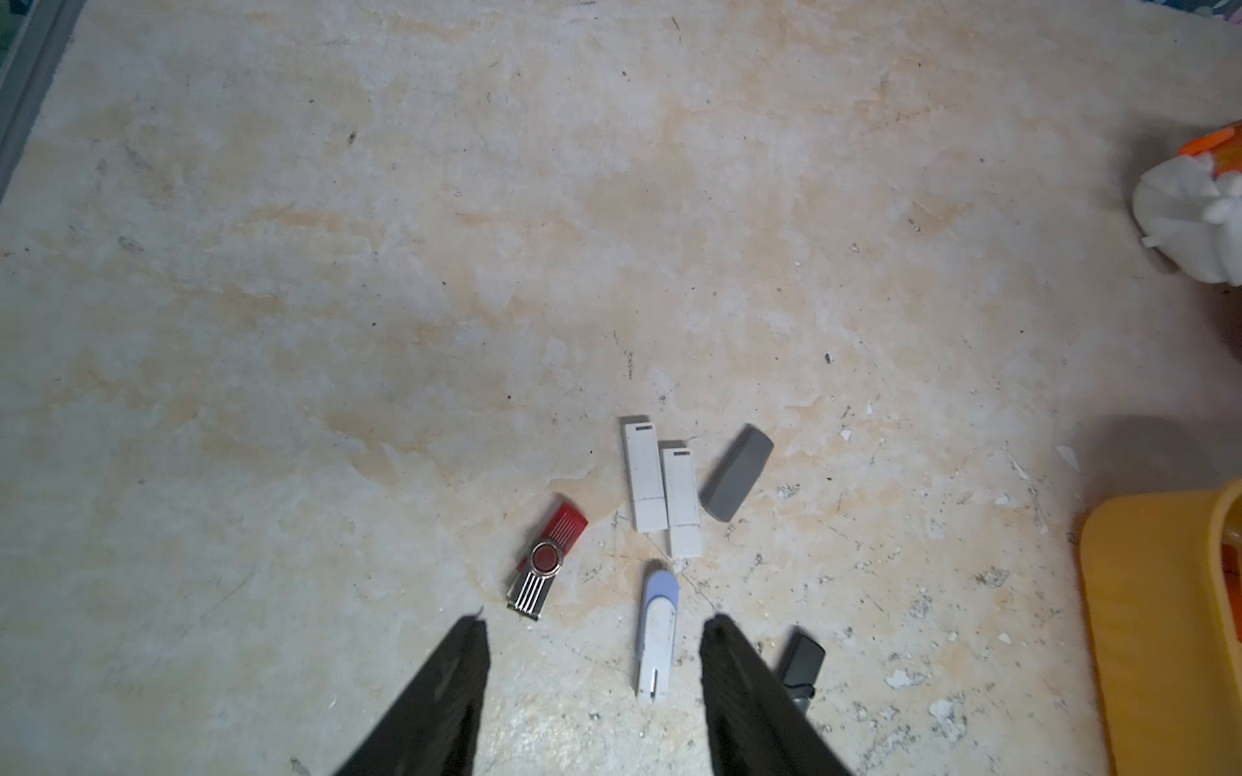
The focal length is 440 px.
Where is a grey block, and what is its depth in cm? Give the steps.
Pixel: (738, 474)
Edge pixels: (709, 514), (763, 432)
Size in the image = √((763 - 709)² + (514 - 432)²) = 98 px
Actual size ≈ 5.5 cm
Distance from the camera = focal length · actual size / size in the image = 440 · 5.5 / 98 = 24.7 cm
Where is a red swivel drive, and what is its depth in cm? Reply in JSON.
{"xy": [547, 558], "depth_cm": 21.9}
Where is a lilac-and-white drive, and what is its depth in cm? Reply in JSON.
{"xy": [657, 639], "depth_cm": 22.0}
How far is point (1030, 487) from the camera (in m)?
0.277
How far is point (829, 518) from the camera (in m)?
0.254
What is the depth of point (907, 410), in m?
0.277
